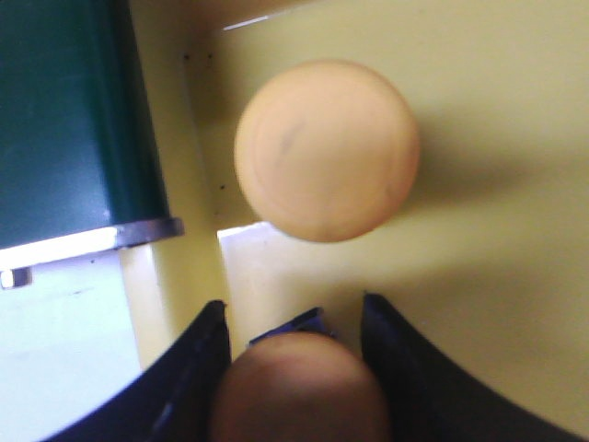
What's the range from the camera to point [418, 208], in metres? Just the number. 0.164
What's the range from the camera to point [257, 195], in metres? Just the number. 0.095
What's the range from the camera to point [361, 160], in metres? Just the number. 0.092
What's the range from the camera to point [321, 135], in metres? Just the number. 0.093
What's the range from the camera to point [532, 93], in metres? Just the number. 0.159
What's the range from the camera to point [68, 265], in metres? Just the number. 0.186
